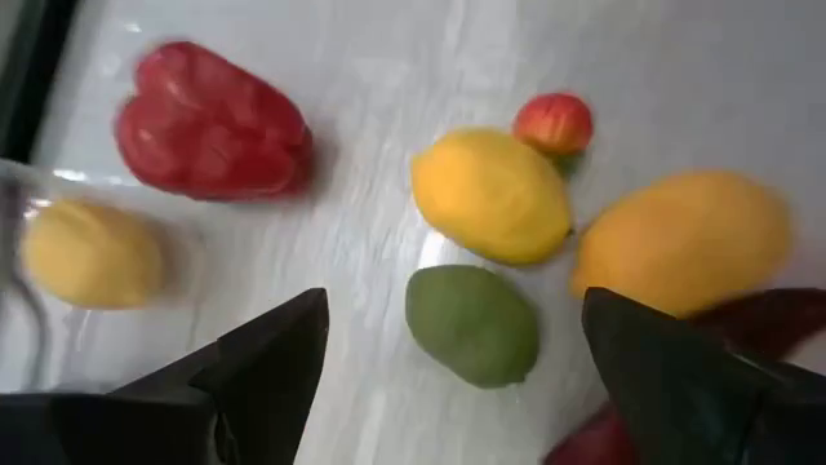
Photographed from the same distance, which would take up more pixels in the image, the red fruit at column 551, row 124 or the yellow lemon at column 488, row 187?
the yellow lemon

Panning which way, left or right, would be sensible if you want the red pepper at column 213, row 134 centred in the shot?
left

To put the red fruit at column 551, row 124 on the opposite side of the red pepper at column 213, row 134 in the camera's view, should it be moved left or right?
left

Would the yellow lemon at column 488, row 187 overhang the gripper more than the red fruit at column 551, row 124 does?
yes

